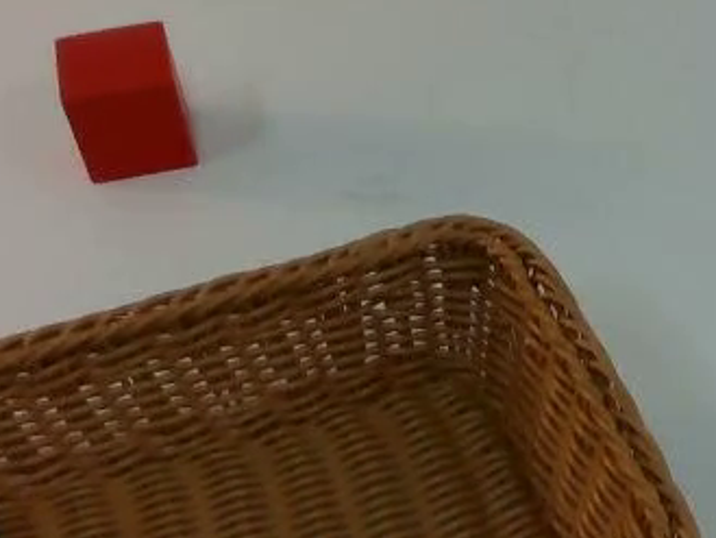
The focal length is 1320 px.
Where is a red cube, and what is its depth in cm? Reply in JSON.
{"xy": [118, 79], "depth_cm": 58.8}
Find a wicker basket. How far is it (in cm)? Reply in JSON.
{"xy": [384, 438], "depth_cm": 49.6}
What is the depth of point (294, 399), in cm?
50.1
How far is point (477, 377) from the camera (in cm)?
50.8
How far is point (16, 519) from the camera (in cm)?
47.7
